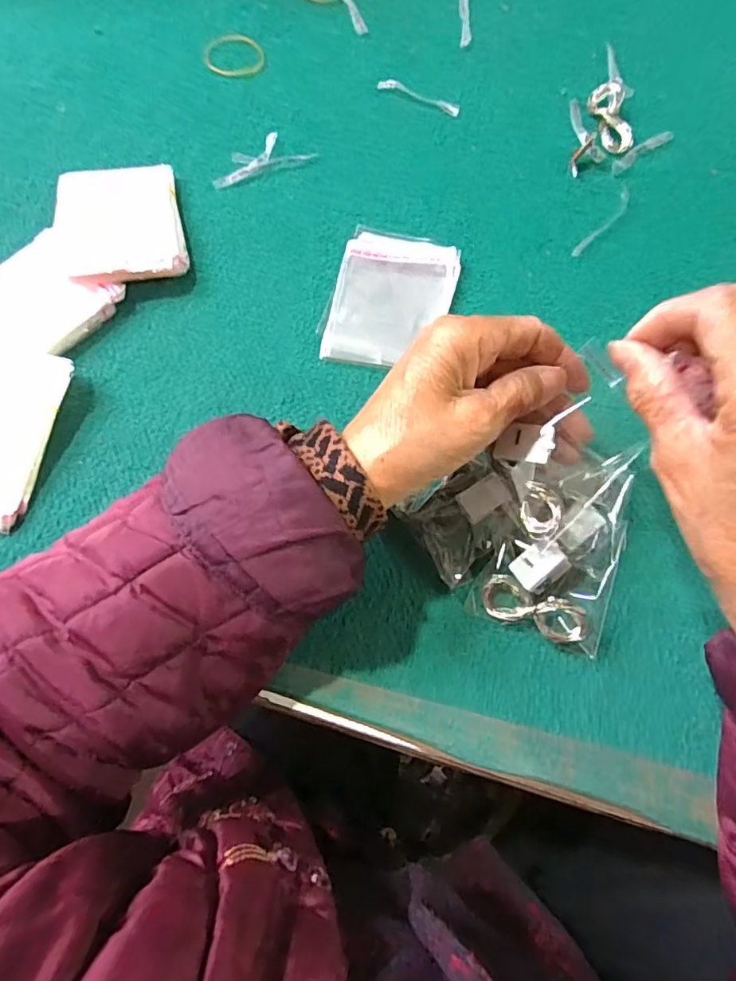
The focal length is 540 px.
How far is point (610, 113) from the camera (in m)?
0.380
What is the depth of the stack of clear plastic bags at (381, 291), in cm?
34.7
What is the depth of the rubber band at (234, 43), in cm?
41.5
